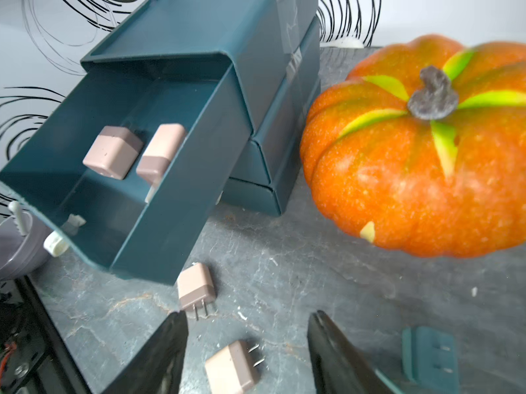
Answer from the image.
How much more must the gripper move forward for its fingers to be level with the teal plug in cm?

roughly 4.3 centimeters

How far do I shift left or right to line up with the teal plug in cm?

right by 14.5 centimeters

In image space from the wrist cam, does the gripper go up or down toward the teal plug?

down

